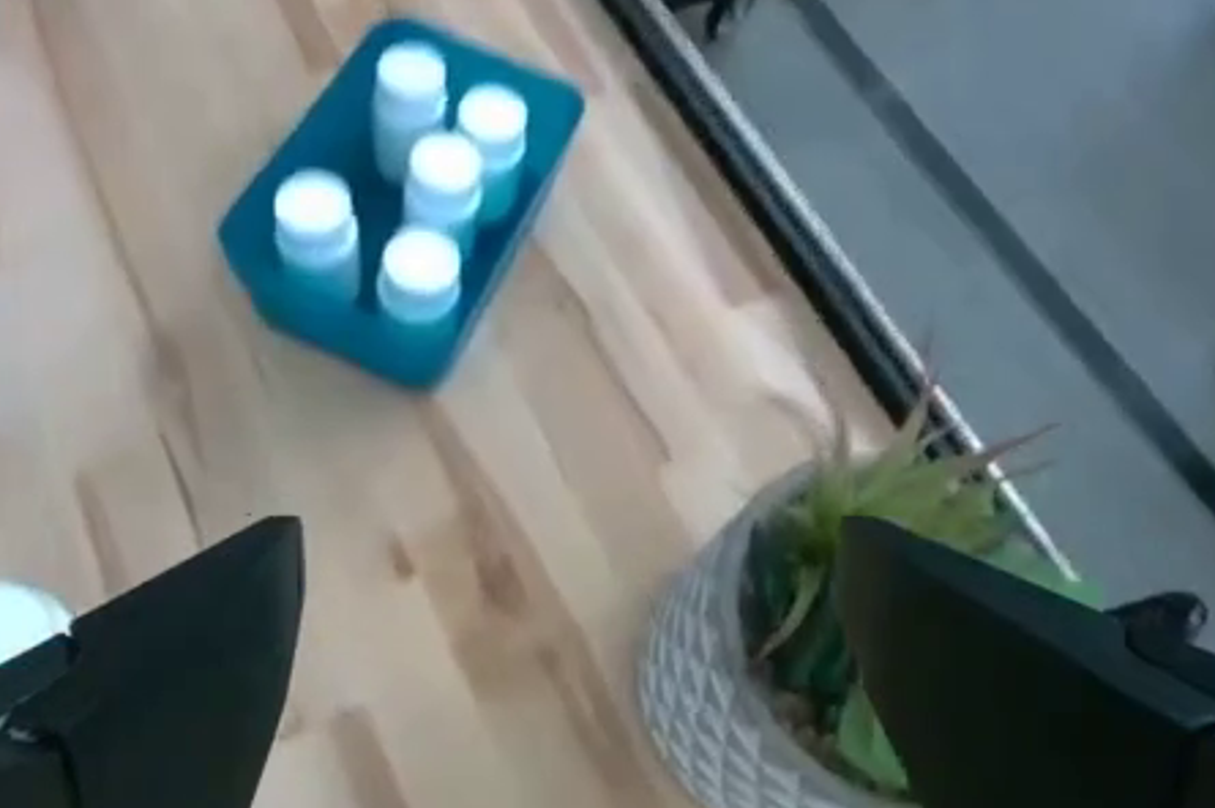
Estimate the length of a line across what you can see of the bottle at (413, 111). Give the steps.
Real size: about 3.7 cm
Opposite edges: (372, 111), (443, 111)
Apparent size = 443 - 372 = 71 px
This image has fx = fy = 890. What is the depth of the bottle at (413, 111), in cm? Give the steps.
Depth = focal length * real size / apparent size = 890 * 3.7 / 71 = 46.4 cm
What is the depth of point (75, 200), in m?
0.489
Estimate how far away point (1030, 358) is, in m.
1.617
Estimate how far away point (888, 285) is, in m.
1.648
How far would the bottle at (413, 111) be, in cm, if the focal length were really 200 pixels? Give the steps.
Depth = focal length * real size / apparent size = 200 * 3.7 / 71 = 10.4 cm
